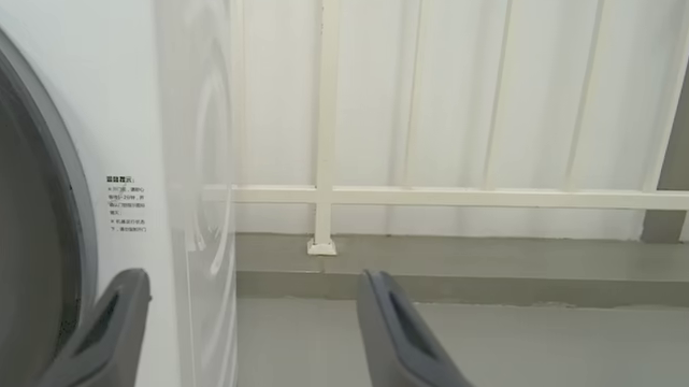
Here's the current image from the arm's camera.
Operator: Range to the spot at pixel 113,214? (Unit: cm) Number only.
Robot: 40.5
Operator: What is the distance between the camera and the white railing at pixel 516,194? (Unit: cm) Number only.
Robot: 146.1
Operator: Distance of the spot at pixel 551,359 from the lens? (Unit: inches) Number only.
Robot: 45.5
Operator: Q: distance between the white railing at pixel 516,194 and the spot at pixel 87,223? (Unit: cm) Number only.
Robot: 124.3
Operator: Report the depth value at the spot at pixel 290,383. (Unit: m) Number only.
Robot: 0.983
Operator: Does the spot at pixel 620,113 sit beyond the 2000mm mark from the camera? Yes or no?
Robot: No
